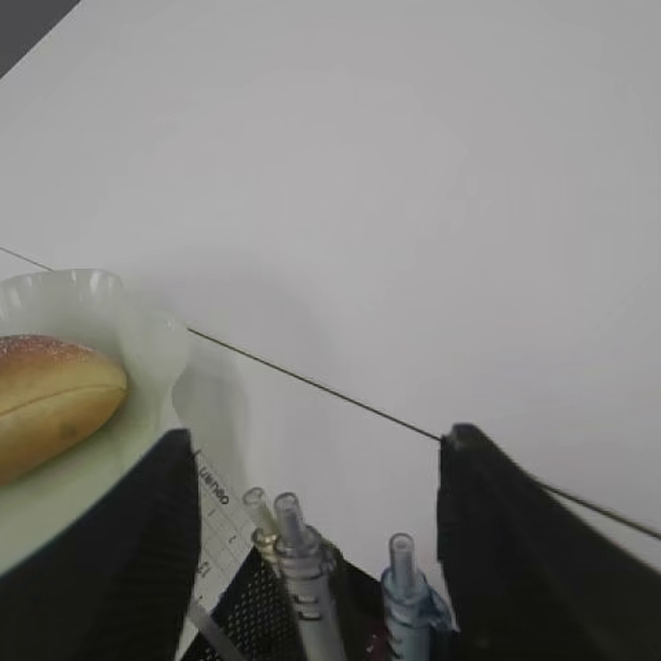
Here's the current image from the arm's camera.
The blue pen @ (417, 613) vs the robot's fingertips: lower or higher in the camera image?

Lower

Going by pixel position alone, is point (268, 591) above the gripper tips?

No

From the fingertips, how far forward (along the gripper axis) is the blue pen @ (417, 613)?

About 0.5 inches

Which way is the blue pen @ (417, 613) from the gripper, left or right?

Right

